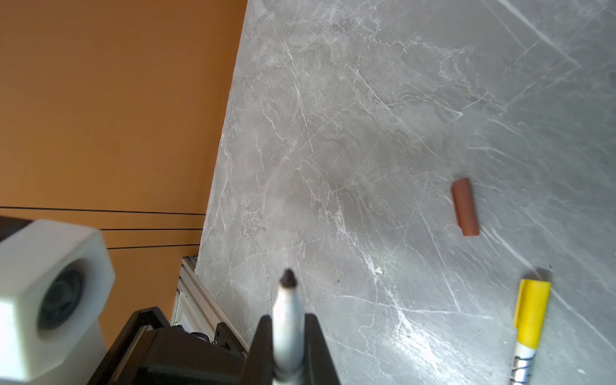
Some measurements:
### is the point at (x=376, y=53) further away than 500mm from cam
No.

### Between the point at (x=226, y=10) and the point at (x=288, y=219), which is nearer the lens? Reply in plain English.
the point at (x=288, y=219)

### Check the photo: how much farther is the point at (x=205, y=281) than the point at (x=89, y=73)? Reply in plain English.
Something like 113mm.

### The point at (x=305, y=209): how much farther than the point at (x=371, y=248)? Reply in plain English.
Roughly 69mm.

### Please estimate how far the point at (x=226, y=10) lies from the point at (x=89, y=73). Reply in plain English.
Around 292mm, point to point.

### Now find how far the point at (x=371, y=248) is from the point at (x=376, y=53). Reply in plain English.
Close to 199mm.

